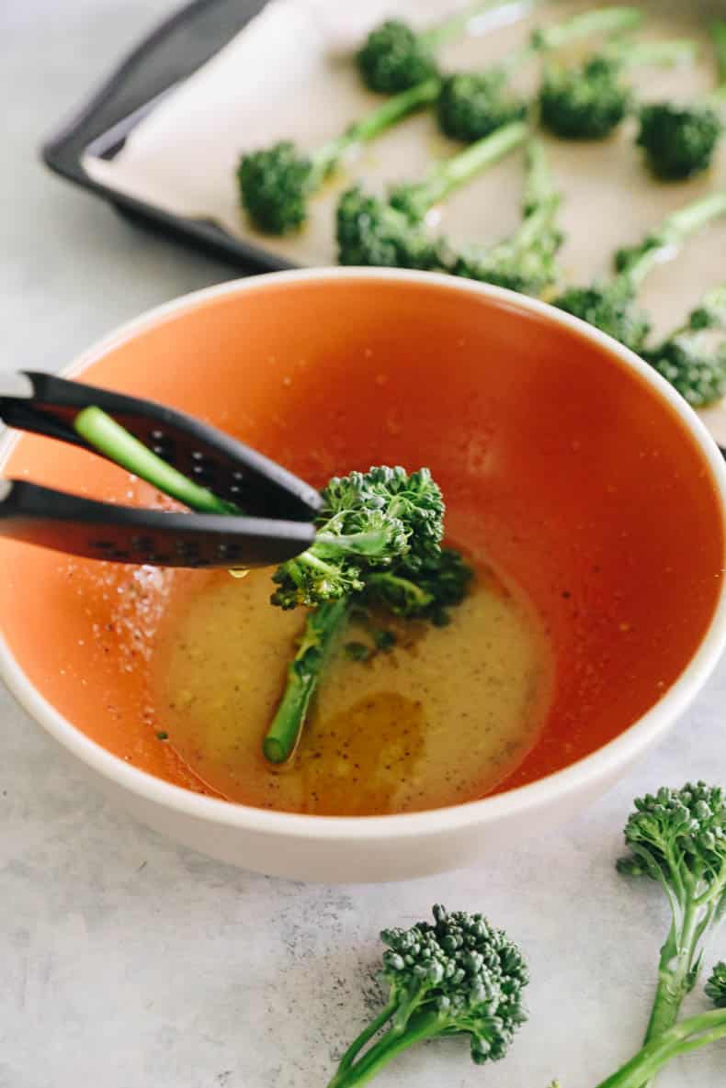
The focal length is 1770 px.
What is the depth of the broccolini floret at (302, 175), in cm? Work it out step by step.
Edge pixels: (236, 173), (439, 90)
Real size ≈ 10.5 cm
Size in pixels = √((439 − 236)² + (173 − 90)²) = 219 px
Distance = focal length × real size / size in pixels = 1770 × 10.5 / 219 = 84.9 cm
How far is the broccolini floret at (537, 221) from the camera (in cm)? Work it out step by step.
Edge pixels: (538, 138), (454, 275)
Real size ≈ 7.4 cm
Size in pixels = √((538 − 454)² + (275 − 138)²) = 161 px
Distance = focal length × real size / size in pixels = 1770 × 7.4 / 161 = 81.4 cm
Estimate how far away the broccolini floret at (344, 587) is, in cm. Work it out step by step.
Edge pixels: (261, 749), (469, 564)
Real size ≈ 9.4 cm
Size in pixels = √((469 − 261)² + (749 − 564)²) = 278 px
Distance = focal length × real size / size in pixels = 1770 × 9.4 / 278 = 59.8 cm
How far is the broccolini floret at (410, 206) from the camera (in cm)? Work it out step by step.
Edge pixels: (334, 216), (526, 138)
Real size ≈ 9.3 cm
Size in pixels = √((526 − 334)² + (216 − 138)²) = 207 px
Distance = focal length × real size / size in pixels = 1770 × 9.3 / 207 = 79.5 cm
